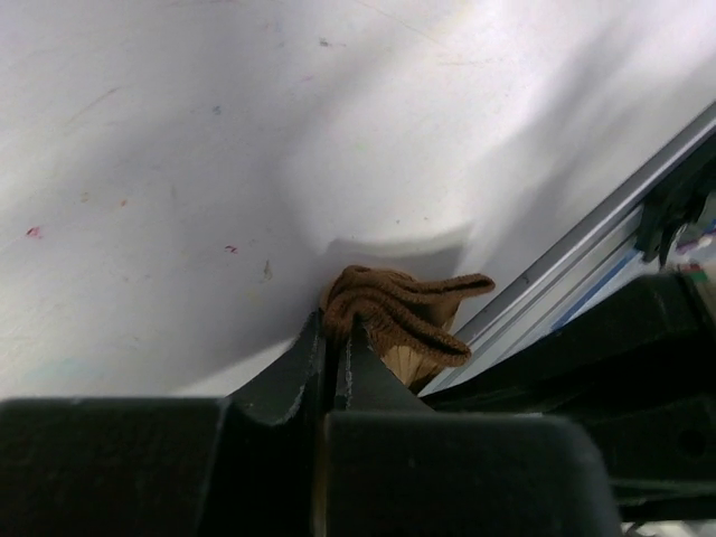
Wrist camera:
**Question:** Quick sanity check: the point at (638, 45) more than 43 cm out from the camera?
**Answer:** no

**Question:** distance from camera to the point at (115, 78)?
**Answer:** around 8.3 cm

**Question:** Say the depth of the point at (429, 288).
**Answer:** around 15.9 cm

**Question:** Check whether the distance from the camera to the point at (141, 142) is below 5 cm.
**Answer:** no

